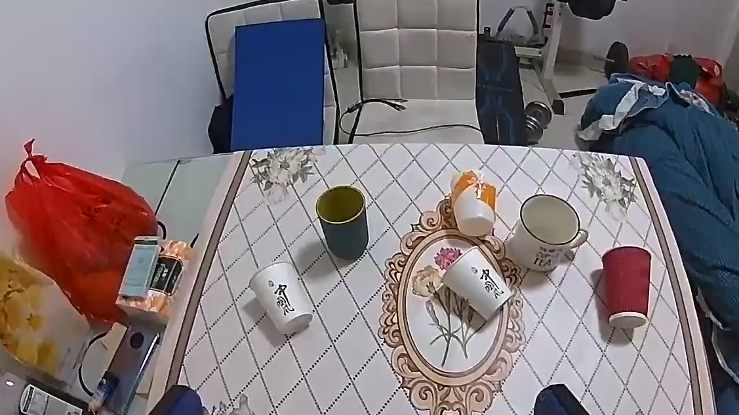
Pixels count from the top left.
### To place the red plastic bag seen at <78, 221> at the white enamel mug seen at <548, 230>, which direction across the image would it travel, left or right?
right

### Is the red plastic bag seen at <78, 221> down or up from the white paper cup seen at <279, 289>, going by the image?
up

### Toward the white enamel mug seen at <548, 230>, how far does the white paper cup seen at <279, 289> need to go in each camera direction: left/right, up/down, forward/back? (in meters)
0.379 right, 0.083 up, 0.013 back

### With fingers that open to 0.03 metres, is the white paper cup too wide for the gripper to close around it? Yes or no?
Yes.

